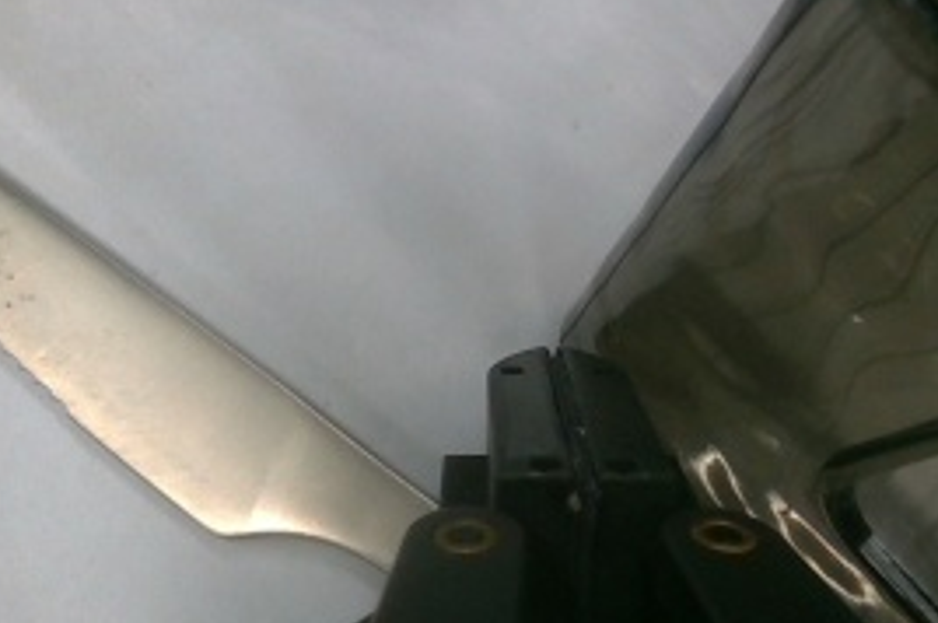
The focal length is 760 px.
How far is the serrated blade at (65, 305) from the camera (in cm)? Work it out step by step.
Physical span ≈ 1.9 cm
Opposite edges: (22, 361), (106, 254)
Apparent span = √((106 − 22)² + (361 − 254)²) = 136 px
Distance = focal length × physical span ÷ apparent span = 760 × 1.9 ÷ 136 = 10.6 cm
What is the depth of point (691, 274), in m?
0.08
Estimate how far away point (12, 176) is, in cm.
11.2
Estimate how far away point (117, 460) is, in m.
0.10
